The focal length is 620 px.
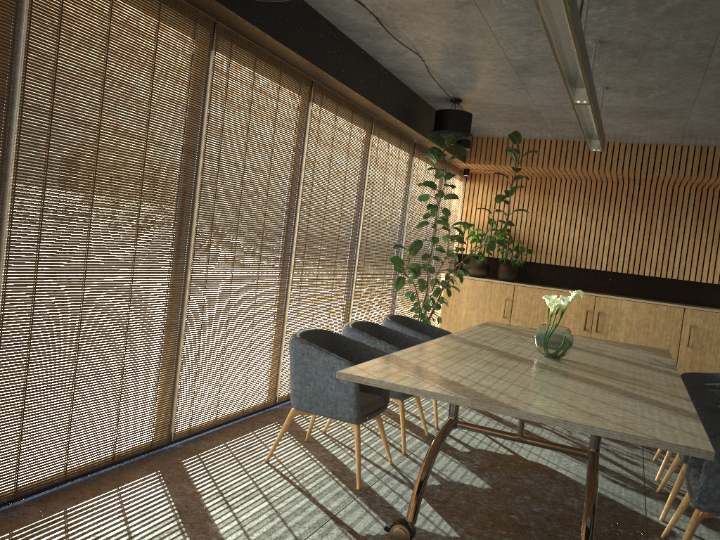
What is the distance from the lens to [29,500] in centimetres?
347

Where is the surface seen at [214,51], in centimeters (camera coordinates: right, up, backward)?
(-103, 155, -444)

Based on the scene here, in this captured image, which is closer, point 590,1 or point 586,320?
point 590,1

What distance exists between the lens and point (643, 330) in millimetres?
9305

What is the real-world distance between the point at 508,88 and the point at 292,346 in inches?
160

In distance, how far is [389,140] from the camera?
24.9 feet

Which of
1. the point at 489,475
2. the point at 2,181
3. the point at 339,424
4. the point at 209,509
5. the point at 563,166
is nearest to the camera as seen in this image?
the point at 2,181

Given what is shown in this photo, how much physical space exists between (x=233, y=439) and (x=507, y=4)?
152 inches

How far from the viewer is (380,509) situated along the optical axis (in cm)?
389

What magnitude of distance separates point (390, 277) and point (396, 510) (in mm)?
4528

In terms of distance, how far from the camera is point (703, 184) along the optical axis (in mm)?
9131

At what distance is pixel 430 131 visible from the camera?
763 cm

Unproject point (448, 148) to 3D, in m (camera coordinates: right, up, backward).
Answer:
(1.29, 1.76, -9.01)

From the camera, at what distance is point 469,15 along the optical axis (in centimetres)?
487

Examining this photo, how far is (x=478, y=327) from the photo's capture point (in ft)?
20.6

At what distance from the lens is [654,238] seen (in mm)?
9980

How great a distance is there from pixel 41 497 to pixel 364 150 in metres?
4.70

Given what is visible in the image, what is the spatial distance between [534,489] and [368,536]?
160 centimetres

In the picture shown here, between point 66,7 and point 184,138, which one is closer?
point 66,7

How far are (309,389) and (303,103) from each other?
2671mm

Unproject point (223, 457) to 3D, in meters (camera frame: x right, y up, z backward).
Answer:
(-0.98, -1.34, -4.45)

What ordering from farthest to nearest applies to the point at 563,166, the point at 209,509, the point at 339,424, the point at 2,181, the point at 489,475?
the point at 563,166, the point at 339,424, the point at 489,475, the point at 209,509, the point at 2,181
